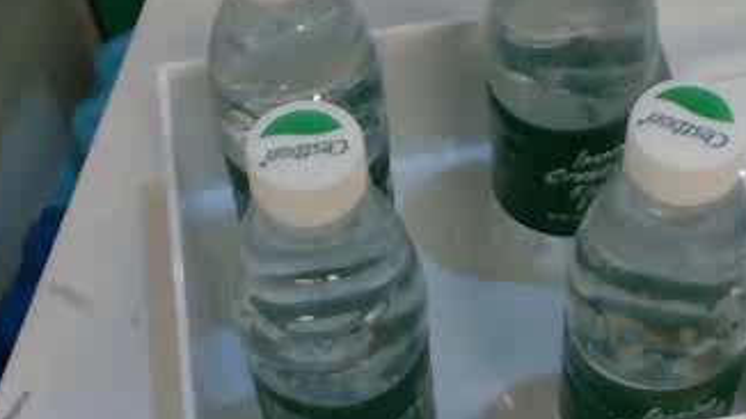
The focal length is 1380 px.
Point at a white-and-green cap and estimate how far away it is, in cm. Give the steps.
Position in the image: (307, 145)
Edges: (306, 101), (306, 225)
Span in pixels = 225 − 101 = 124 px
Physical span ≈ 3.4 cm
Distance = focal length × physical span ÷ span in pixels = 1380 × 3.4 ÷ 124 = 37.8 cm
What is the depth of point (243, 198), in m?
0.498
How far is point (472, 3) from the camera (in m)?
0.662
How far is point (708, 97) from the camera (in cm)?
36.7
